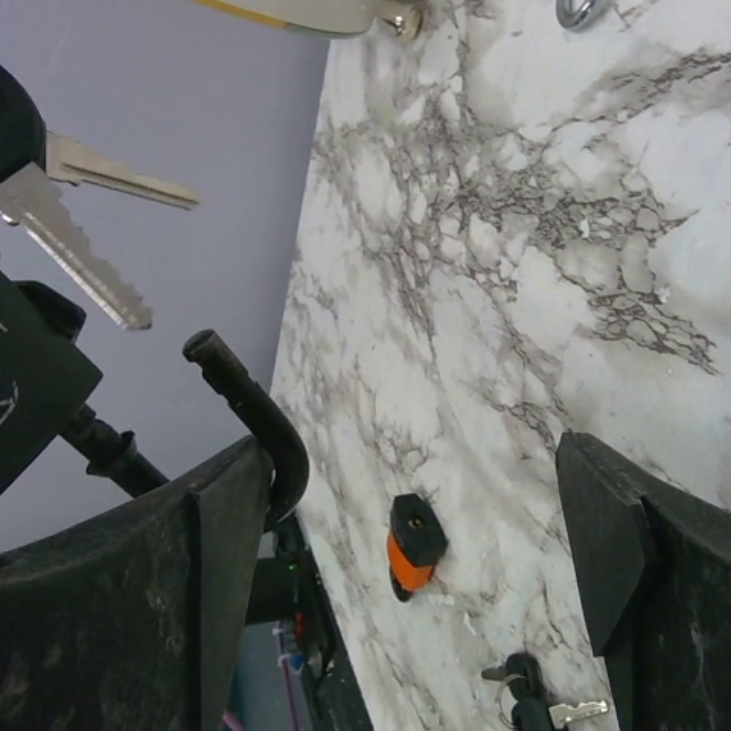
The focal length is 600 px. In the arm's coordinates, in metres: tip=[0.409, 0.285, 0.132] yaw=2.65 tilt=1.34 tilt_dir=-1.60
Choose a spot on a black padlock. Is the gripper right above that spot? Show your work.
Black padlock: pixel (22, 376)
Where the gripper would land: (711, 449)
Offset right in the image: about -0.011 m
Offset up in the image: about 0.011 m
Image right, in the arm's axes = (cos(yaw), sin(yaw)) = (cos(2.65), sin(2.65)) = (-0.882, 0.472)
Image up, in the arm's axes = (-sin(yaw), cos(yaw)) = (-0.472, -0.882)
Move = offset right * image right + offset up * image up = -0.011 * (-0.882, 0.472) + 0.011 * (-0.472, -0.882) = (0.005, -0.015) m
Target = tip + move = (0.409, 0.285) + (0.005, -0.015) = (0.414, 0.270) m
Distance to move = sqrt(0.005^2 + (-0.015)^2) = 0.016 m
Lined up (within 0.02 m)? 0.016 < 0.02, so yes
